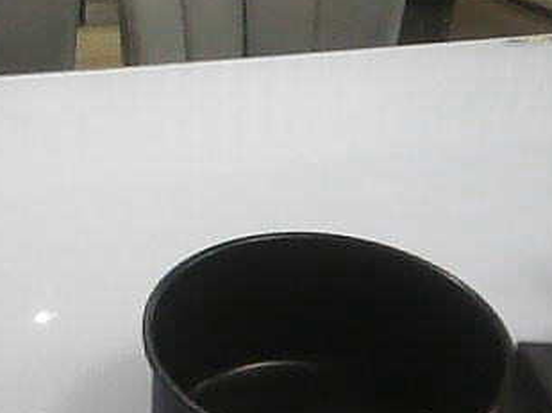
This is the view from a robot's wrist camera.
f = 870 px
Between the spot at (263,167) and the spot at (147,47), the more distant from the lens is the spot at (147,47).
Between the spot at (152,281) and the spot at (501,210), the more distant from the lens is the spot at (501,210).
Between the spot at (402,168) and the spot at (213,322), the more distant from the lens is the spot at (402,168).
The spot at (549,236) is at a depth of 27 inches.
